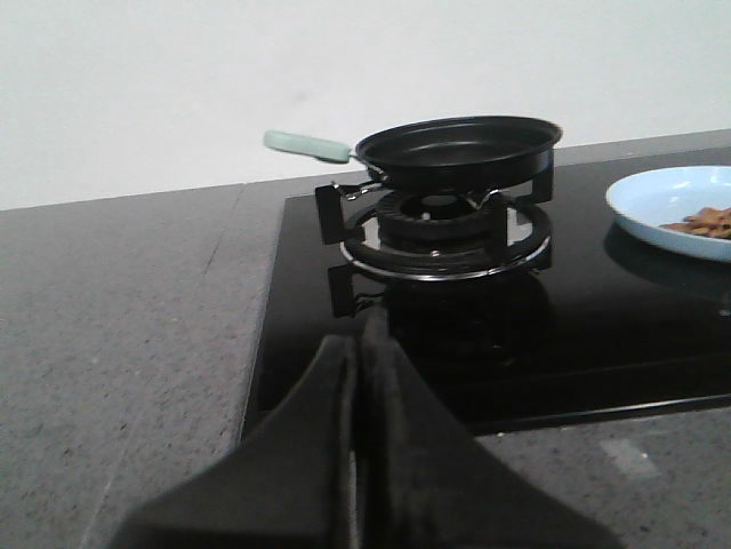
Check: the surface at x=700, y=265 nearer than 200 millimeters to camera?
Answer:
No.
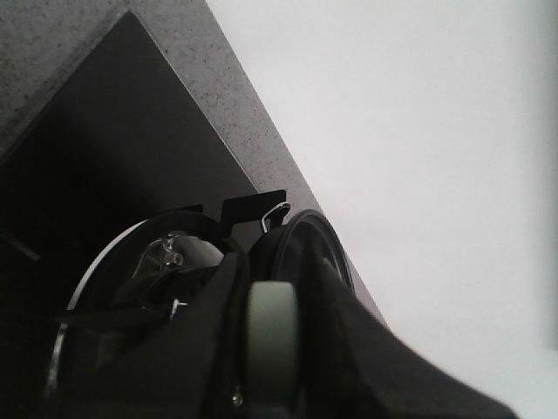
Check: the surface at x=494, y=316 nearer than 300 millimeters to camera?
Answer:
No.
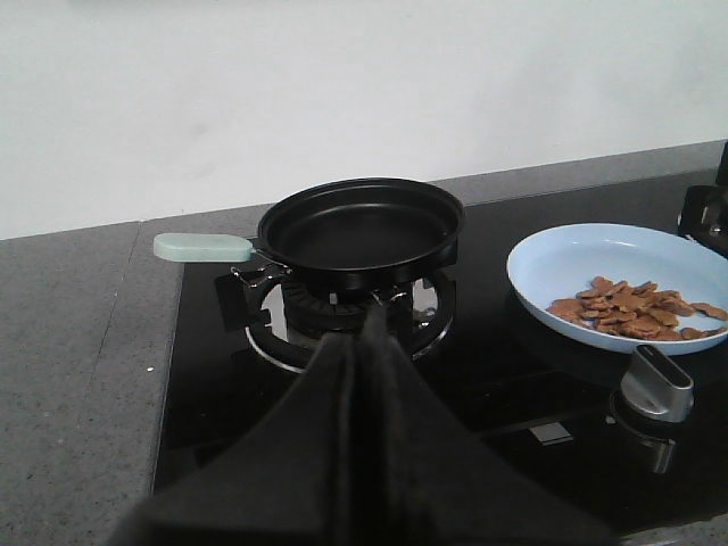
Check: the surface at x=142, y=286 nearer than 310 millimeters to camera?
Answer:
No.
